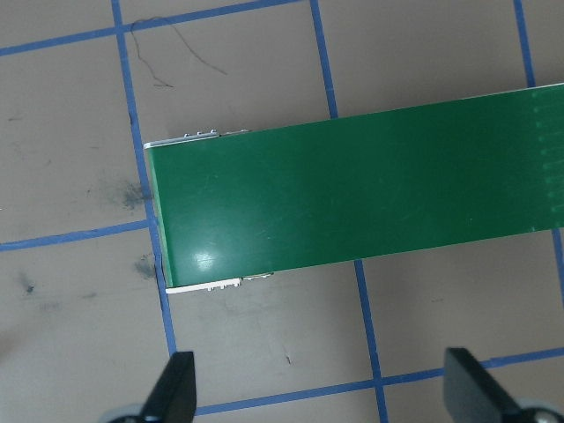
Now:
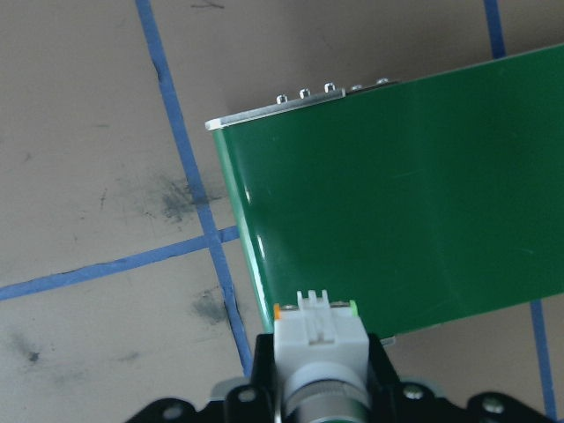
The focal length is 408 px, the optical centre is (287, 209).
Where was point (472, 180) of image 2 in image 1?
[290, 188]
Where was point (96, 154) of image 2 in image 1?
[89, 164]
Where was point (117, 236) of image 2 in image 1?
[94, 215]
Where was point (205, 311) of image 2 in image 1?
[142, 269]
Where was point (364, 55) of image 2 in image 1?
[253, 118]
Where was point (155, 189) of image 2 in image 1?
[120, 188]
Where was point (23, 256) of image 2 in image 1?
[35, 222]
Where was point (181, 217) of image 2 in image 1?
[134, 206]
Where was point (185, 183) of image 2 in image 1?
[139, 185]
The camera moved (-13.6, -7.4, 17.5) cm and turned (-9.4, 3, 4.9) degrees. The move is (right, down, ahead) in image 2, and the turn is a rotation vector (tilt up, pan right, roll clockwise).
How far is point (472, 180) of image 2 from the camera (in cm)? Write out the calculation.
Same point in image 1: (290, 188)
Lens distortion: small
Corrected for the turn = (290, 188) rotated by (9.4, -3, -4.9) degrees = (264, 120)
Parallax in x = 264 - 472 = -208 px
Pixels from centre = 264 - 287 = -23 px
Depth = (focal length * move right - pixels from centre * move ahead) / parallax = (408 * (-13.6) - (-23) * 17.5) / (-208) = (-5548.8 - (-402.5)) / (-208) = -5146.3 / (-208) = 24.7 cm
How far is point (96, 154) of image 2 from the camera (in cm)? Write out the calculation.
Same point in image 1: (89, 164)
Lens distortion: small
Corrected for the turn = (89, 164) rotated by (9.4, -3, -4.9) degrees = (49, 111)
Parallax in x = 49 - 96 = -47 px
Pixels from centre = 49 - 287 = -238 px
Depth = (focal length * move right - pixels from centre * move ahead) / parallax = (408 * (-13.6) - (-238) * 17.5) / (-47) = (-5548.8 - (-4165)) / (-47) = -1383.8 / (-47) = 29.4 cm
